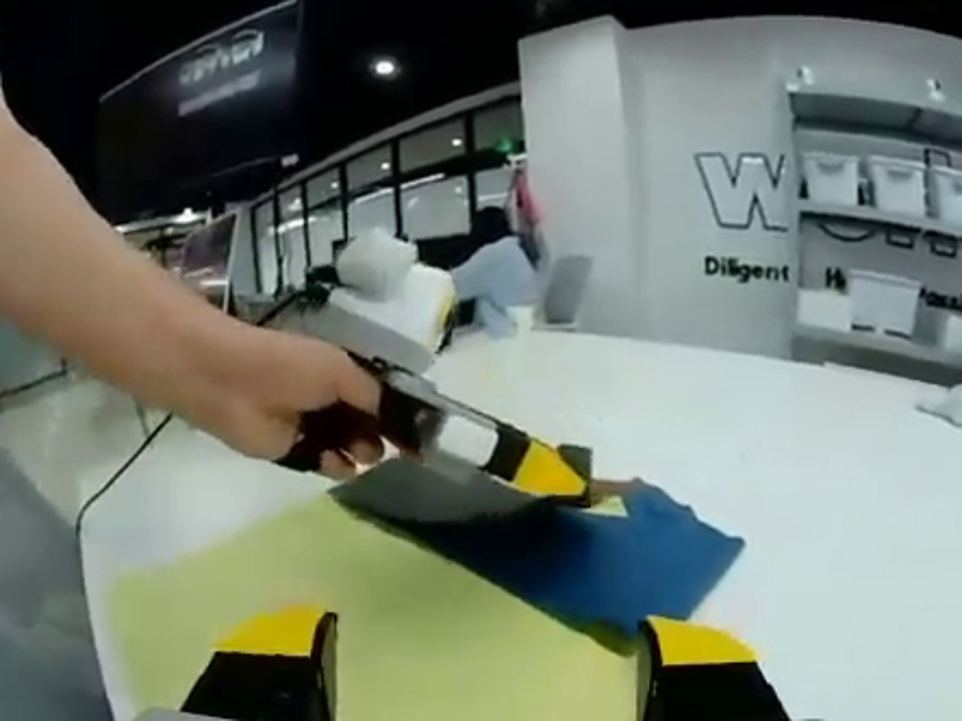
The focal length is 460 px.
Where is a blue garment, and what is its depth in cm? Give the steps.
Pixel: (498, 279)
Edge pixels: (475, 306), (530, 267)
Span in the image = sqrt((530 - 475)^2 + (306 - 267)^2) = 67 px
True span: about 35.6 cm
Depth = focal length * true span / span in the image = 460 * 35.6 / 67 = 244.4 cm
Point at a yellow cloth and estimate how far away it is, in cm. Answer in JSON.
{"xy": [483, 715], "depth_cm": 20.6}
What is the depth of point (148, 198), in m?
0.708
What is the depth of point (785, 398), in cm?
64.7
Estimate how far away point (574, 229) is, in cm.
264.0
